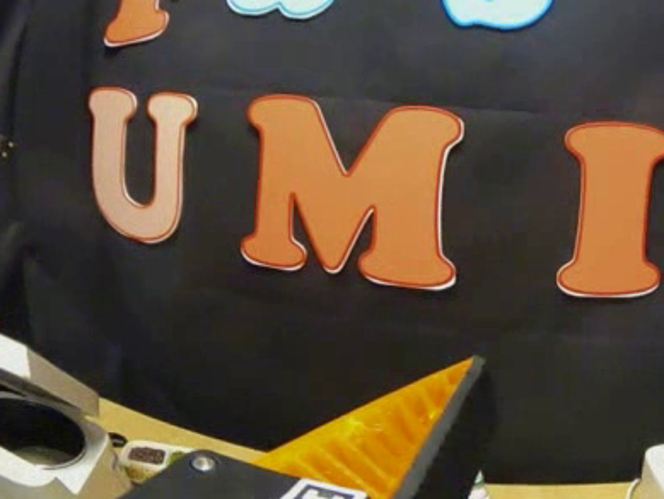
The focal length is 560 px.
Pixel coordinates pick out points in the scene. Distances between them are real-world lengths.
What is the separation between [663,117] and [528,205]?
0.269m

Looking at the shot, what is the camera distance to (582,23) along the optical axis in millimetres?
717

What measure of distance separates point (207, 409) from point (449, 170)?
2.411 feet

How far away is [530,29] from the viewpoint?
74.7 centimetres

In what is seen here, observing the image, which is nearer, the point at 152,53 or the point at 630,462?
the point at 630,462

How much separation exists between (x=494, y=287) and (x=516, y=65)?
15.58 inches

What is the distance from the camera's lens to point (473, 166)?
80.2 centimetres

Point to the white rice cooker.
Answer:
(29, 467)

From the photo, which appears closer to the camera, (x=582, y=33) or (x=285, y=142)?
(x=582, y=33)

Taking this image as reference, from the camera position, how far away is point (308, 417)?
978mm

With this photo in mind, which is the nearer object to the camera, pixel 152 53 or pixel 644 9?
pixel 644 9

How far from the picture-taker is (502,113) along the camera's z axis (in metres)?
0.777

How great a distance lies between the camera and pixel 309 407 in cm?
97.2

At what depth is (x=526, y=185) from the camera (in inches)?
30.76

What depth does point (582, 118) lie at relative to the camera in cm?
73.9

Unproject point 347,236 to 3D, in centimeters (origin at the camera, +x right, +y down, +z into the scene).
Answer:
(2.6, -2.3, 88.2)

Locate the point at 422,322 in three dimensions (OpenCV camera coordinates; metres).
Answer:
(0.137, 0.130, 0.869)

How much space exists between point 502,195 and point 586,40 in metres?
0.312
